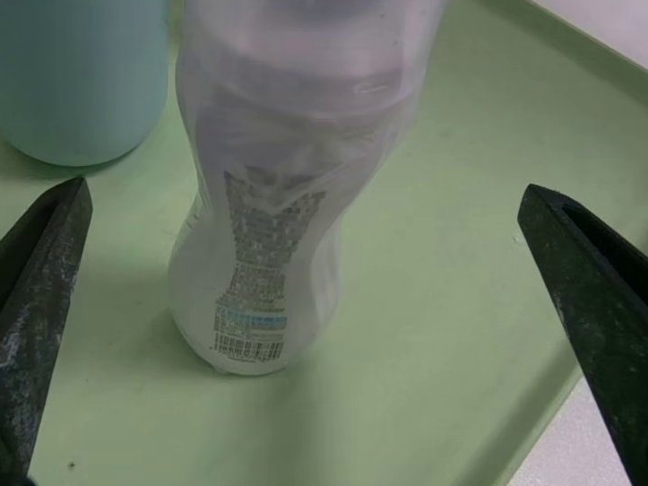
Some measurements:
Measured from the camera, the point at (318, 446) is 0.173 meters away.
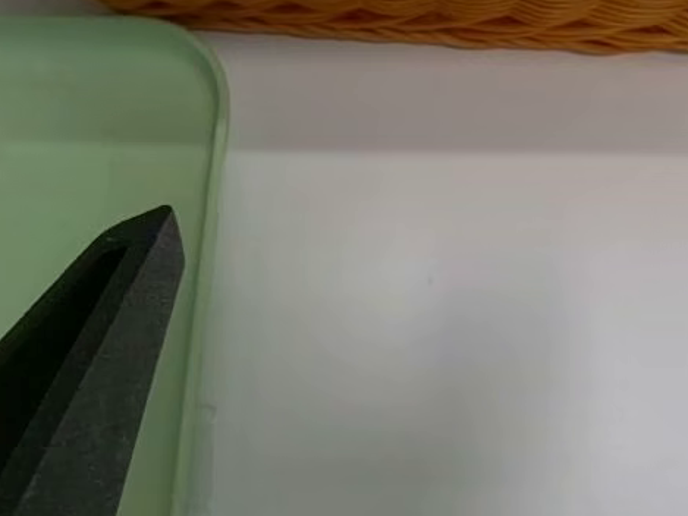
Measured from the camera, the point at (593, 16) is 0.295 meters away.
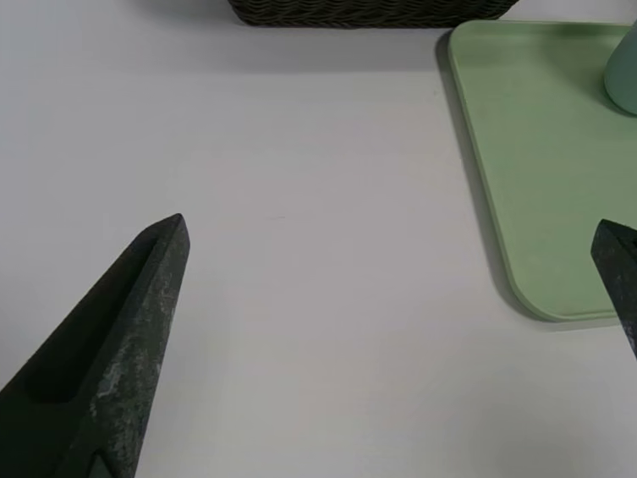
Measured from the camera, the tabletop @ (319, 416) is 0.313 meters away.
